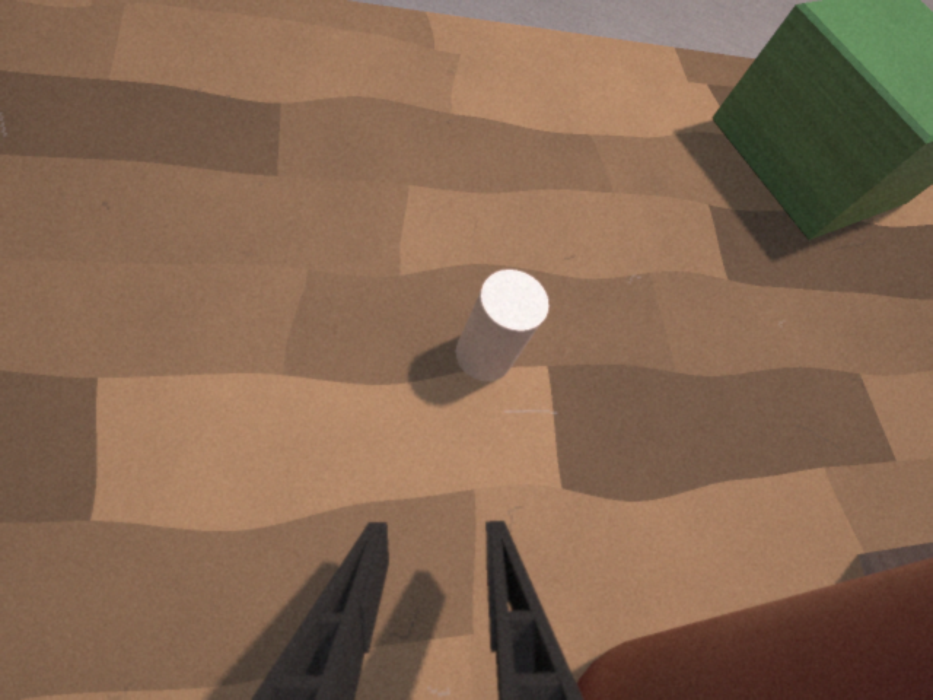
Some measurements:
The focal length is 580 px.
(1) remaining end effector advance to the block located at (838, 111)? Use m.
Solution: 0.093 meters
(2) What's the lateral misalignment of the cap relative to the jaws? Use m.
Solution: 0.013 meters to the right
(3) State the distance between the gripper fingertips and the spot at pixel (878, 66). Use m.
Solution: 0.188 meters
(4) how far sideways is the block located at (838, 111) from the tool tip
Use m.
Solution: 0.122 meters to the right
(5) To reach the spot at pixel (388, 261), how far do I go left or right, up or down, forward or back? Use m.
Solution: 0.017 meters to the left, 0.049 meters up, 0.062 meters forward
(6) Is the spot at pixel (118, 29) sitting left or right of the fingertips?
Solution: left
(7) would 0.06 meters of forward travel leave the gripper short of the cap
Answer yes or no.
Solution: no
